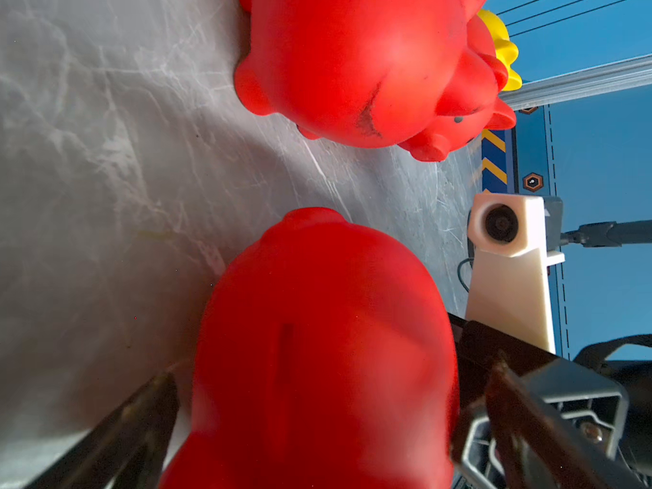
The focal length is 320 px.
How far forward must the end effector still travel before its fingertips draw even with the glossy red plastic piggy bank at <449, 133>?
Answer:
0.185 m
Estimate the left/right move needed to align the gripper with the glossy red plastic piggy bank at <449, 133>.
Answer:
0.089 m to the right
Measure how far the glossy red plastic piggy bank at <449, 133> sits above or below the gripper's centerline in the wrist view.
Answer:
0.022 m up
